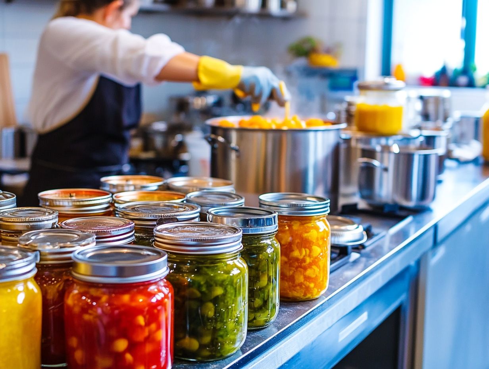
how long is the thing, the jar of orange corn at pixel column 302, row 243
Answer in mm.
125 millimeters
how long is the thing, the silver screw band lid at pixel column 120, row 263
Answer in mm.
87 millimeters
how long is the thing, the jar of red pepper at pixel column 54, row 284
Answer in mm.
132 millimeters
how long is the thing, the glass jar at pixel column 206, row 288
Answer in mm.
136 millimeters
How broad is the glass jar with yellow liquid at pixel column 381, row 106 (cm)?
11.7 centimeters
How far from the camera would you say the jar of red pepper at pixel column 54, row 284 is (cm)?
90.6 centimeters
